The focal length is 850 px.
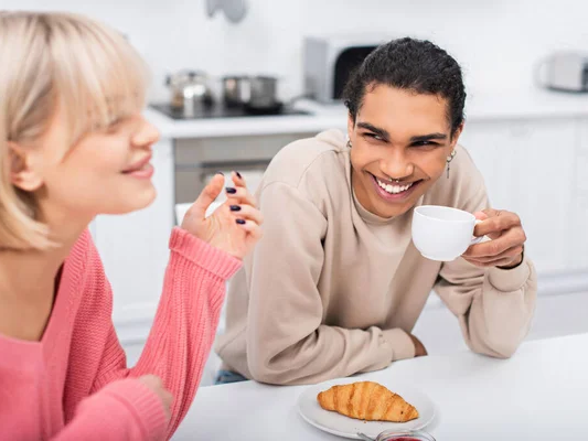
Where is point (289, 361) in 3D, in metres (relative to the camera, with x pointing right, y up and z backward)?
(-0.01, -0.24, -1.44)

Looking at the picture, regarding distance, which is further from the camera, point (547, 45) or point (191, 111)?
point (547, 45)

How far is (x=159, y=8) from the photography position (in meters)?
3.63

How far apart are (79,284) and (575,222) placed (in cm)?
306

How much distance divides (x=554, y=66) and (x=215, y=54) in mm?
1670

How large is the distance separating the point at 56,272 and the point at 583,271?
3.30 meters

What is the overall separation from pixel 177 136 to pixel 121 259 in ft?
1.69

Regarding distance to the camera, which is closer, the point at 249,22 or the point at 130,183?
the point at 130,183

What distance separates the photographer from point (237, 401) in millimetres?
1295

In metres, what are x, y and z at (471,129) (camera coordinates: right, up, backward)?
(0.74, 0.38, -3.55)

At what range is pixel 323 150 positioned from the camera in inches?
64.8

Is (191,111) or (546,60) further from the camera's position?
(546,60)

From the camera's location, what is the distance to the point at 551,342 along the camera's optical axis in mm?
1549

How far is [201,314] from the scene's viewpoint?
48.9 inches

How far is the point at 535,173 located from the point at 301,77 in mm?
1129

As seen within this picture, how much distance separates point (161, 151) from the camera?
10.1 feet

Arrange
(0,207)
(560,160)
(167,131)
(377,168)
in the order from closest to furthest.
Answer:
(0,207)
(377,168)
(167,131)
(560,160)

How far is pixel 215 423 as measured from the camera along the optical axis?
4.05ft

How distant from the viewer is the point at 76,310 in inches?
48.2

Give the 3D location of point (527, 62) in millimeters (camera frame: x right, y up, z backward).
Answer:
(1175, 795, -4305)

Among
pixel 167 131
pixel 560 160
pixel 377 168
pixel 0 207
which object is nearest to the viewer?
pixel 0 207

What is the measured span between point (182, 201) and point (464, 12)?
71.4 inches

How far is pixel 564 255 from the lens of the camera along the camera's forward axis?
3.87m
